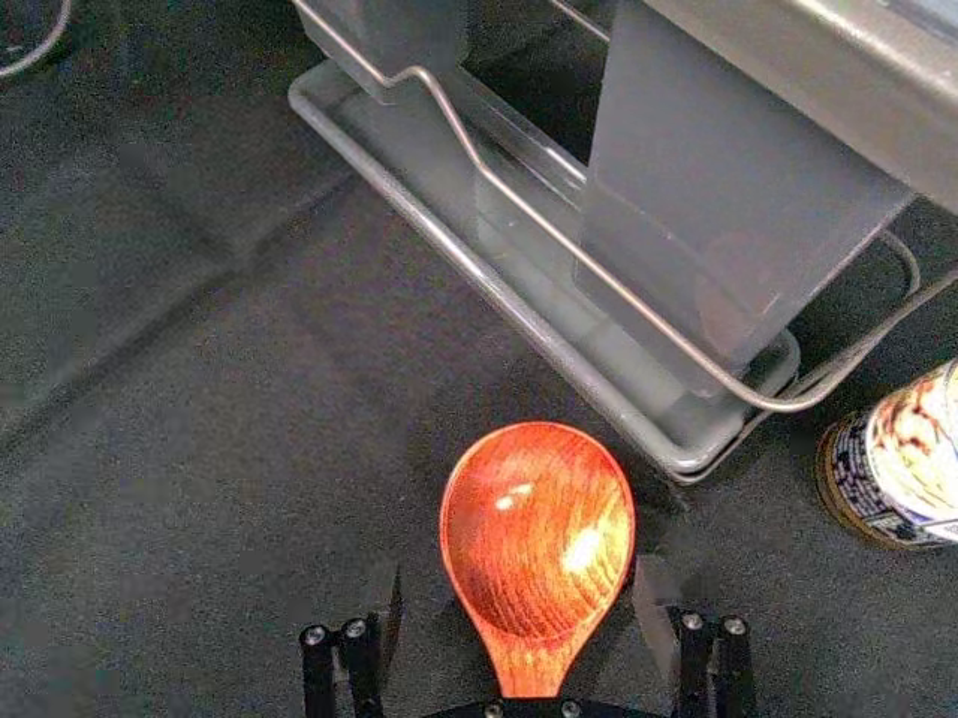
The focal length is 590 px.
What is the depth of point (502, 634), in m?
0.176
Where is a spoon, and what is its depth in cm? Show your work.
Location: (536, 516)
Endpoints: (443, 560), (629, 560)
Size in the image = 629 - 443 = 186 px
Actual size: about 5.7 cm
Distance = focal length * actual size / size in the image = 590 * 5.7 / 186 = 18.1 cm
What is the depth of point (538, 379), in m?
0.222
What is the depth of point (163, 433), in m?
0.225
